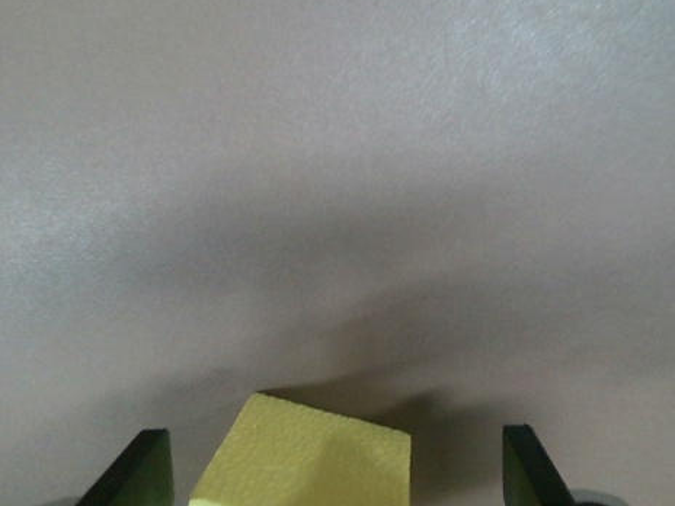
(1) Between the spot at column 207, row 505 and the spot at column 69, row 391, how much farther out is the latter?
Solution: 58 millimetres
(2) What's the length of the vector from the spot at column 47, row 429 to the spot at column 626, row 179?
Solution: 225 millimetres
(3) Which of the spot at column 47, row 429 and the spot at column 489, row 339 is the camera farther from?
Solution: The spot at column 47, row 429
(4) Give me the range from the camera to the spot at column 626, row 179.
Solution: 173 millimetres
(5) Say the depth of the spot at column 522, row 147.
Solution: 175 millimetres
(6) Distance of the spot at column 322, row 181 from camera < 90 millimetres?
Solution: No
